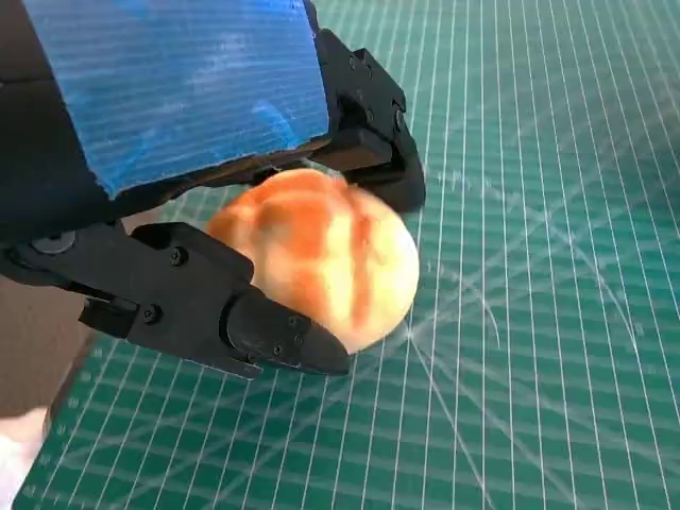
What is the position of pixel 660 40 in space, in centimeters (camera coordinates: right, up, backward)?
(20.4, 13.7, -26.2)

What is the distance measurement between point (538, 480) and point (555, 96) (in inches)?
8.01

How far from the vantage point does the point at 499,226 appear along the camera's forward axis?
0.19m

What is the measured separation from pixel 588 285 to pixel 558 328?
0.086 ft

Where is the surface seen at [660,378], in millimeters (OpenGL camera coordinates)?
(118, -44, -151)

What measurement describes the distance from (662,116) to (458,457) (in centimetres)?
21.7

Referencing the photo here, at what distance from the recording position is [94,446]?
0.14 m

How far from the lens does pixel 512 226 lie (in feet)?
0.62

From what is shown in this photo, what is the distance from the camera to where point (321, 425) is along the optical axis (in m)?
0.15

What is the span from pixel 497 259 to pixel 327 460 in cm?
10.7

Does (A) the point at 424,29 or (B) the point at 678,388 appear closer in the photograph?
(B) the point at 678,388

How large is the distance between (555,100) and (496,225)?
10.2cm

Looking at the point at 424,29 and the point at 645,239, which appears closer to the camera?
the point at 645,239

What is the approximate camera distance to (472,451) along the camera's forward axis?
141mm

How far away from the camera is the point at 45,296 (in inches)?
6.97

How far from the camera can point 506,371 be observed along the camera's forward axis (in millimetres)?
155

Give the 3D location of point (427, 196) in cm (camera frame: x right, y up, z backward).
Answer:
(4.3, 3.0, -20.0)

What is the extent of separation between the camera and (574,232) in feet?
0.61

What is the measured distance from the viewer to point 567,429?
143 millimetres

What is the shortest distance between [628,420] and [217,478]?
0.470 ft
